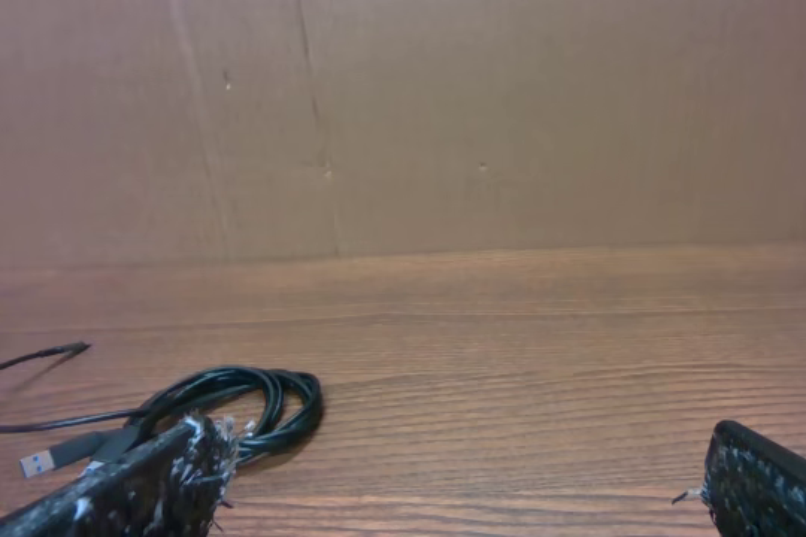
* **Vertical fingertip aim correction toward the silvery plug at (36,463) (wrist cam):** Down
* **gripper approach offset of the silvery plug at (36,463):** 17.2 cm
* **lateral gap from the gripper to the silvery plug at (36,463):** Left by 30.4 cm
